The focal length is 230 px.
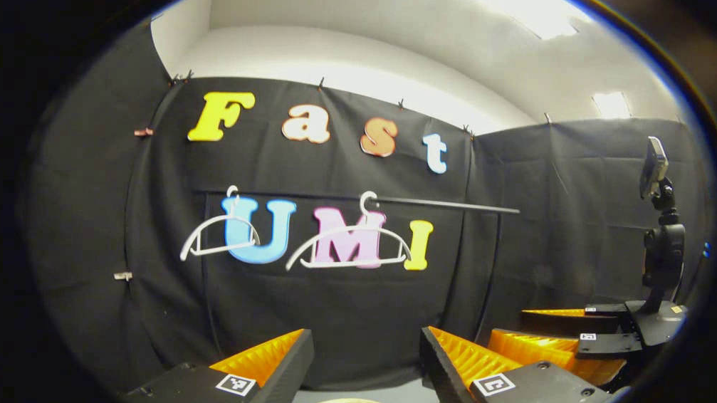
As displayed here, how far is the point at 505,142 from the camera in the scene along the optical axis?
106.6 centimetres

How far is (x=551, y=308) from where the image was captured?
2.253 feet

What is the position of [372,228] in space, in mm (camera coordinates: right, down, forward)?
(67, 143, 1070)

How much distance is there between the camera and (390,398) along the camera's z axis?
0.90 m

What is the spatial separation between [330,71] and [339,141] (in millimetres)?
975

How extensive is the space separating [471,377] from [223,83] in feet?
4.75

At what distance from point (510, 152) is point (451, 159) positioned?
385 mm

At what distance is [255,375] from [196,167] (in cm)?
108.4

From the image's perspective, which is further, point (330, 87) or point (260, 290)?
point (330, 87)

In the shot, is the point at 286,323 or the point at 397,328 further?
the point at 397,328

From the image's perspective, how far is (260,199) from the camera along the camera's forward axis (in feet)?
3.11

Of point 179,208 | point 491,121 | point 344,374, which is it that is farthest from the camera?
point 491,121

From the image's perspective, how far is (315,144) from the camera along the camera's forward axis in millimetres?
1070

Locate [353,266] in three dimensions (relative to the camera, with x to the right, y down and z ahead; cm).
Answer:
(-2.6, 35.9, 106.7)

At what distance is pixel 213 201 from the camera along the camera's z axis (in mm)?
867

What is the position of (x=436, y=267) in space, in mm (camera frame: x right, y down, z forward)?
(451, 422, 1199)

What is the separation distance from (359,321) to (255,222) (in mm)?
777

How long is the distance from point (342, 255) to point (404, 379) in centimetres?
115.5

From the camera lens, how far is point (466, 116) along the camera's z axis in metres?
1.77

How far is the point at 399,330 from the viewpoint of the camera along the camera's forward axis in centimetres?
110.4

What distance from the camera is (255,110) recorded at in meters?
0.98

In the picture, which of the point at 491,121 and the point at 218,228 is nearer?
the point at 218,228

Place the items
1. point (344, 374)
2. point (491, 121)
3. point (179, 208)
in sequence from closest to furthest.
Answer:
point (179, 208), point (344, 374), point (491, 121)
